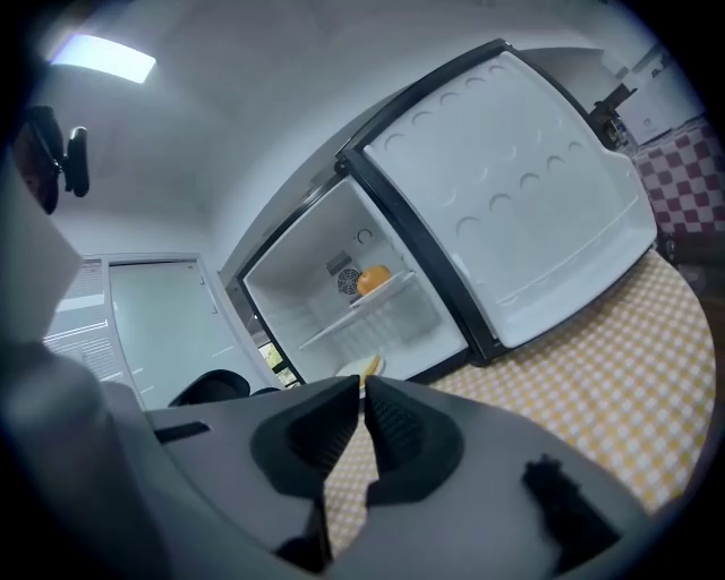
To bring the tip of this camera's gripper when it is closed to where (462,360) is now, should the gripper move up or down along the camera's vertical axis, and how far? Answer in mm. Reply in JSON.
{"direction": "down", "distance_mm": 87}

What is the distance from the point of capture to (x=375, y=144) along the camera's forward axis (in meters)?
0.231

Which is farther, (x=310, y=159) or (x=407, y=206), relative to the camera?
(x=310, y=159)

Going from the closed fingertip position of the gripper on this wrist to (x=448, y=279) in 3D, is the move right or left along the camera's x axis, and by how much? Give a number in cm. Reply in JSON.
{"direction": "right", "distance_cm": 13.2}

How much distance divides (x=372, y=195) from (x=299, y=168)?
132.1 centimetres

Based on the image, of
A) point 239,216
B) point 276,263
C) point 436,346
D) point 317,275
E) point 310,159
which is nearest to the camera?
point 436,346

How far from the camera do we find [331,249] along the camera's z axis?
0.541 meters

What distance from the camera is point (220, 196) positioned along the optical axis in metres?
1.413

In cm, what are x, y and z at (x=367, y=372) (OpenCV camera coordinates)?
(1.1, 20.9, 40.1)

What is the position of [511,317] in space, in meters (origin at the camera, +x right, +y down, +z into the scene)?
(0.220, 0.043, 0.206)

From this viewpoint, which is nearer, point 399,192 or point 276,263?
point 399,192

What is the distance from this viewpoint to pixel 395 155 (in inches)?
8.85

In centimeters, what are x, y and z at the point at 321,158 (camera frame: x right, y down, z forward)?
(-34.6, -108.2, 119.5)

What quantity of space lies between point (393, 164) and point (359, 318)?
0.447 metres

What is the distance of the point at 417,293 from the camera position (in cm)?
50.8

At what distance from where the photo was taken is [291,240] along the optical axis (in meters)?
0.382

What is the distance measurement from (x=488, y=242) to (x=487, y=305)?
3.53 inches

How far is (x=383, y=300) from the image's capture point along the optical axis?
0.536m

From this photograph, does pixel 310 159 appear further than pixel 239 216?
No

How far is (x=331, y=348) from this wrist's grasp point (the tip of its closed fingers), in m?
0.470

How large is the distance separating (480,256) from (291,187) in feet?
5.137

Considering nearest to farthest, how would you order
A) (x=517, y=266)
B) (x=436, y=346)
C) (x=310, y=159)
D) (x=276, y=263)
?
(x=517, y=266)
(x=436, y=346)
(x=276, y=263)
(x=310, y=159)

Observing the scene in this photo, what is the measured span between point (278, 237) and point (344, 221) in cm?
17.9

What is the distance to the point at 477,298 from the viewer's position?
0.225 m

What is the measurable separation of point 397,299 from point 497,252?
0.345 m

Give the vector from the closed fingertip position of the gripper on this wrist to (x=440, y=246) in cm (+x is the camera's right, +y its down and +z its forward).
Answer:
(11.9, -11.4, 12.6)

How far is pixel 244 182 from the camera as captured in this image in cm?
131.7
